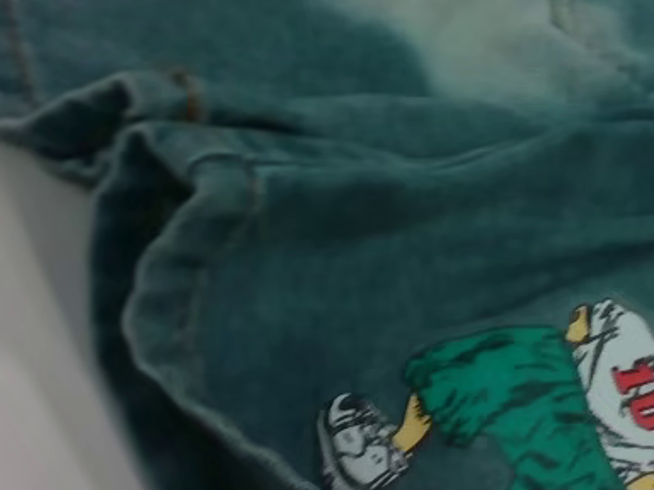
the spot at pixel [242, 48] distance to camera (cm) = 30.9
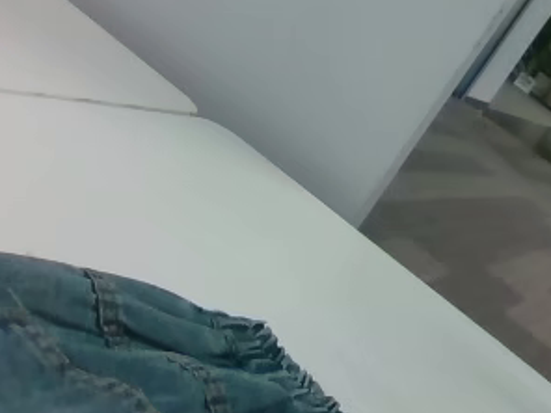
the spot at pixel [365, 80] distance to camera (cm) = 90.6
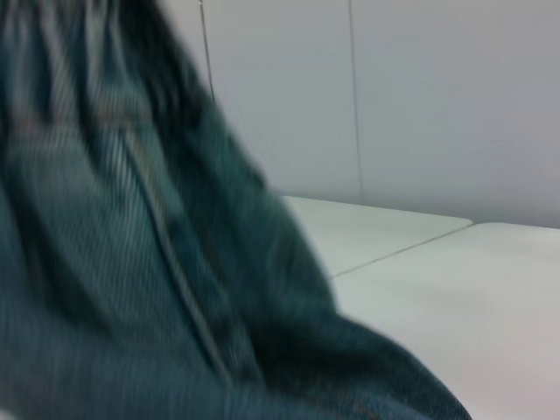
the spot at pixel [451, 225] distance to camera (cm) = 72.1
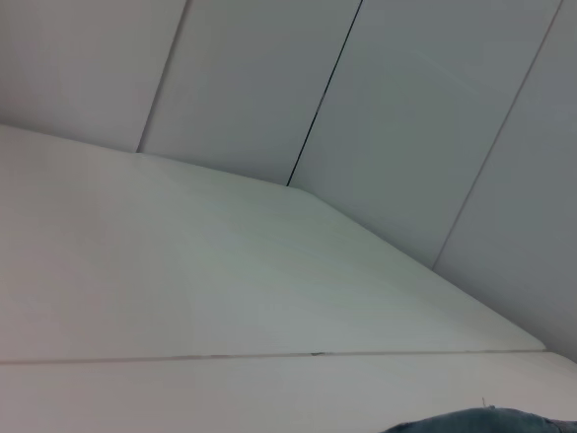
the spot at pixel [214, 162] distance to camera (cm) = 111.8
